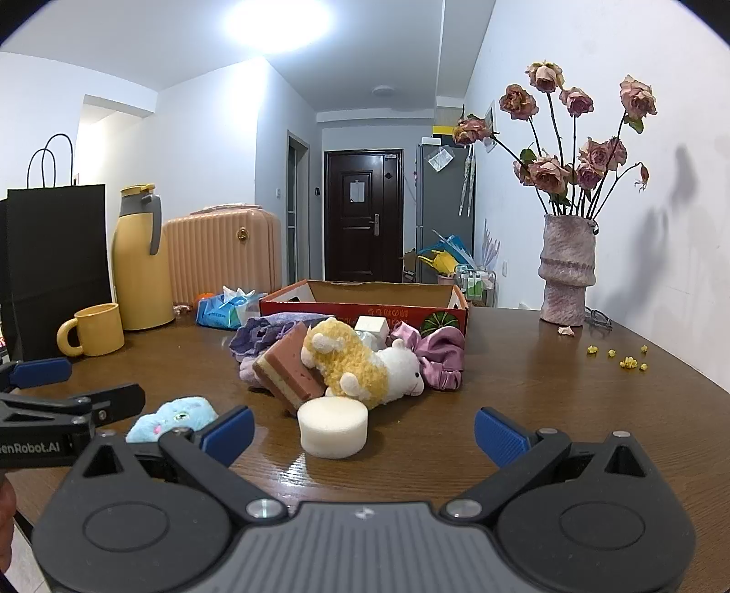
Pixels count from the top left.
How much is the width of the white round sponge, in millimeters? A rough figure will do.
roughly 56mm
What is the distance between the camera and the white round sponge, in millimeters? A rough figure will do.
roughly 264mm
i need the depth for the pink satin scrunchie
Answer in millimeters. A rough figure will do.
roughly 394mm
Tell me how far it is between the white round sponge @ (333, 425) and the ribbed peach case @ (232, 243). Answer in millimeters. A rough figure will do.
roughly 600mm
